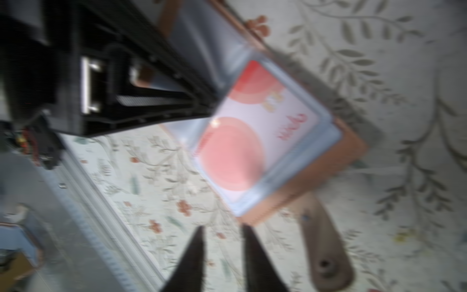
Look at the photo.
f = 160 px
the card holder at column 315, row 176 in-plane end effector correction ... Right: 5.7 centimetres, up: 2.3 centimetres
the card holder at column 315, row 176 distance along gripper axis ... 2.3 centimetres
